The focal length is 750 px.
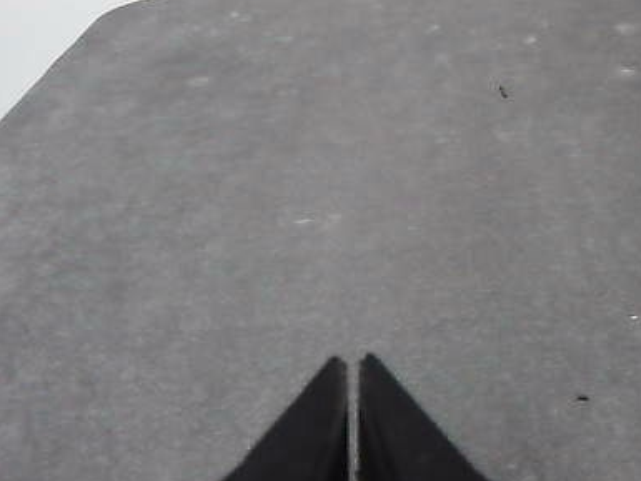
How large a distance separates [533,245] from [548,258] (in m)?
0.012

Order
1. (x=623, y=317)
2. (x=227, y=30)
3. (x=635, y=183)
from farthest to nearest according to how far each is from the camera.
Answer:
(x=227, y=30), (x=635, y=183), (x=623, y=317)

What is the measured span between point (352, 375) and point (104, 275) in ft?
0.471

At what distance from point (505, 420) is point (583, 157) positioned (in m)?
0.179

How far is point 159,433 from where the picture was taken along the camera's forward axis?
28.3 cm

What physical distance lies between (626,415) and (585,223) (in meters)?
0.112

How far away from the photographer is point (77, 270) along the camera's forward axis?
14.82 inches

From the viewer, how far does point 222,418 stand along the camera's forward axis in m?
0.283

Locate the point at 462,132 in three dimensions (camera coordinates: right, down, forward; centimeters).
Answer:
(8.1, -6.2, 42.8)

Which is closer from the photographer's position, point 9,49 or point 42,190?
point 42,190

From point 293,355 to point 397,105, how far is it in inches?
8.58

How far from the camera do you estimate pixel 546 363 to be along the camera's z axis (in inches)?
11.00

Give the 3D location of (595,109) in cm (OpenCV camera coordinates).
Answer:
(15.8, -7.6, 42.7)

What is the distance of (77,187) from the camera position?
1.462 feet

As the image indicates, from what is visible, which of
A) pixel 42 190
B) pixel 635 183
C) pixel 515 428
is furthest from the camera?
pixel 42 190

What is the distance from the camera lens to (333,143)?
1.445ft

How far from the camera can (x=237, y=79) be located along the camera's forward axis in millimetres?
542

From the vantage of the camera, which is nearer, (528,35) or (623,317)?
(623,317)

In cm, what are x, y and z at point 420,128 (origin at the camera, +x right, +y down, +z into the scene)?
(5.9, -6.6, 44.0)

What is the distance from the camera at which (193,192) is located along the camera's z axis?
42.0cm

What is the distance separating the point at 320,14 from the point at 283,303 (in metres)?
0.370

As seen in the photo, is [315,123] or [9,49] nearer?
[315,123]

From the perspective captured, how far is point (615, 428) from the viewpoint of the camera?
0.828ft
